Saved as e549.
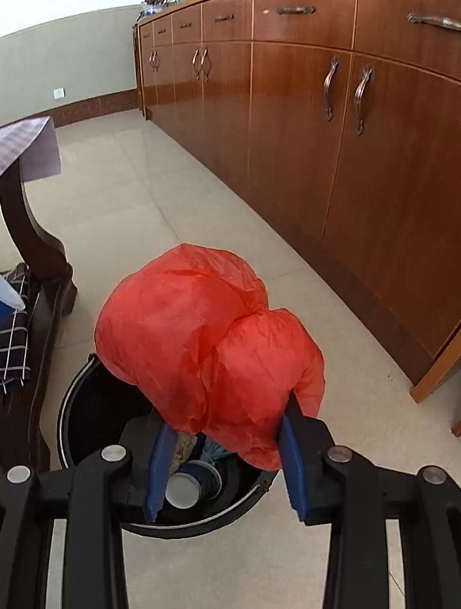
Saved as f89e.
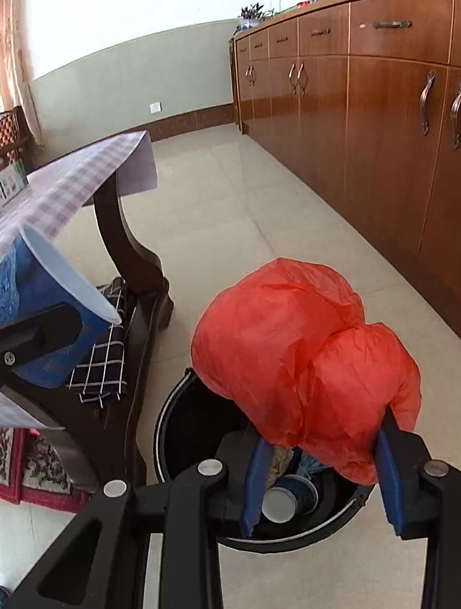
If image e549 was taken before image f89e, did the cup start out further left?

yes

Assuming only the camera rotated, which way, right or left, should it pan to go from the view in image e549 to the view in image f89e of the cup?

left

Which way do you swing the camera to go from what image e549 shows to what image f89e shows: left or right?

left

